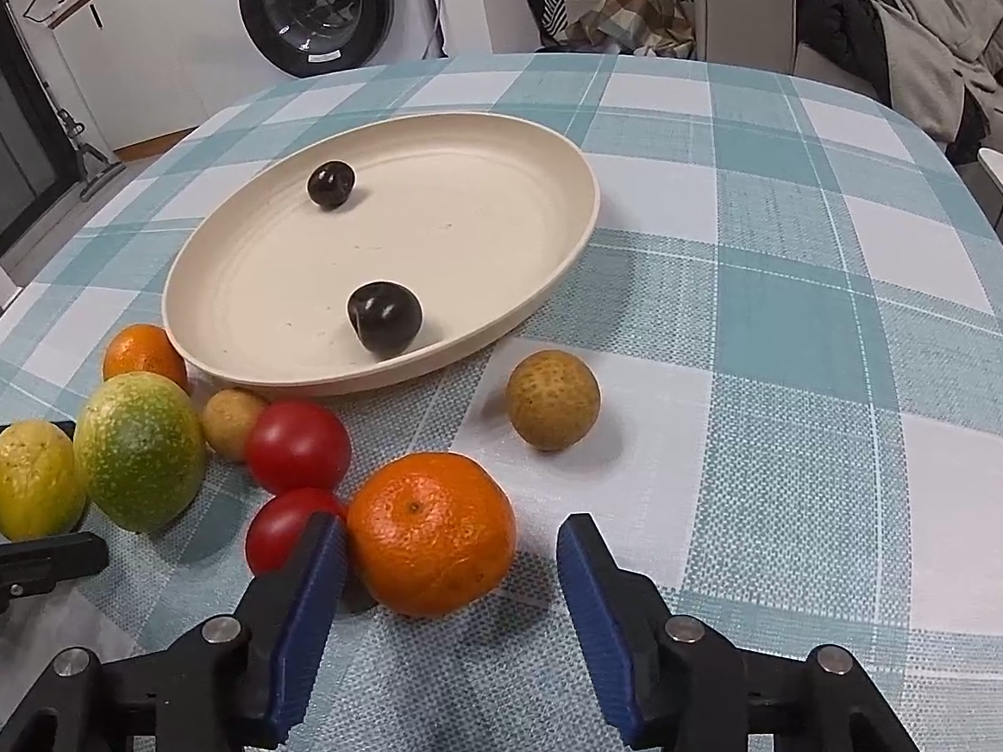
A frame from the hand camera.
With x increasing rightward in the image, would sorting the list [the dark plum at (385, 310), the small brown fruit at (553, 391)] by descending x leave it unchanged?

No

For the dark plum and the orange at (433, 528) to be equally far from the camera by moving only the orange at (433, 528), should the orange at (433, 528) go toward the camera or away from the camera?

Away from the camera

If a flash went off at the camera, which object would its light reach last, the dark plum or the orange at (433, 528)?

The dark plum

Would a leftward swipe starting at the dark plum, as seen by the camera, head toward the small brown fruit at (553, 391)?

No

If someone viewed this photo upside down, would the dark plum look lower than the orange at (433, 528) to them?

Yes

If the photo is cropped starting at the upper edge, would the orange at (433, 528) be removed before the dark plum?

No

